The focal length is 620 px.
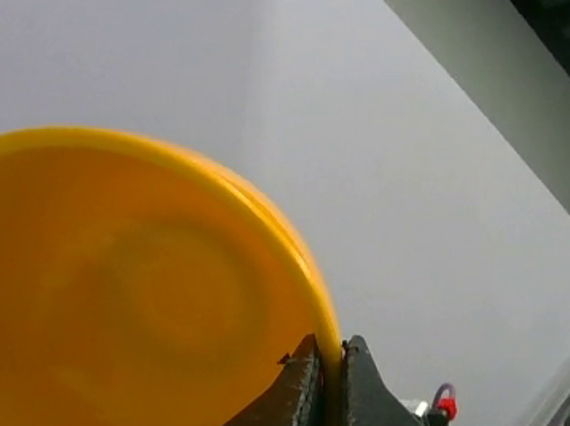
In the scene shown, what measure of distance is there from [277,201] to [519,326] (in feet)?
1.542

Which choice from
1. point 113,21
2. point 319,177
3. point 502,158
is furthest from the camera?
point 502,158

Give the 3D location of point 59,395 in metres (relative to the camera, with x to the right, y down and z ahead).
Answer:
(-0.063, 0.051, 0.179)

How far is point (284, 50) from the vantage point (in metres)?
0.863

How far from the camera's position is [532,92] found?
2753mm

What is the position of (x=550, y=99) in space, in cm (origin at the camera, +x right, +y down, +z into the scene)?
(121.8, -52.5, 278.0)

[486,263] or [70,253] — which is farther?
[486,263]

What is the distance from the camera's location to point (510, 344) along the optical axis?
0.994 meters

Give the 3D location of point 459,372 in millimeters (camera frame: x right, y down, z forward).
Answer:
(283, 260, 967)

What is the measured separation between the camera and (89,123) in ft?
2.653

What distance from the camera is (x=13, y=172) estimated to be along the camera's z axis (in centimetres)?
15.3

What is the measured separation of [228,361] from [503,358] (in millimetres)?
916

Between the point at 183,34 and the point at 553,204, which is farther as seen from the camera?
the point at 553,204

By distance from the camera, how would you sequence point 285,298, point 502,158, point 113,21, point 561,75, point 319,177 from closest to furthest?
point 285,298, point 113,21, point 319,177, point 502,158, point 561,75

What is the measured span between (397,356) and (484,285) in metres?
0.188

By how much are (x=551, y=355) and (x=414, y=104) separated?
503 millimetres

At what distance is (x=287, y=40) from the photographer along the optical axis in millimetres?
863

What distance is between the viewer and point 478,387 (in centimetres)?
98.1

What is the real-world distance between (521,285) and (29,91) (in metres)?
0.767

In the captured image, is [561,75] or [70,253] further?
[561,75]

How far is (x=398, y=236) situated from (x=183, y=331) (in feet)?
2.499

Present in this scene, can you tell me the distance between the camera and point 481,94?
268.0cm

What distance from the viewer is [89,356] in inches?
7.28
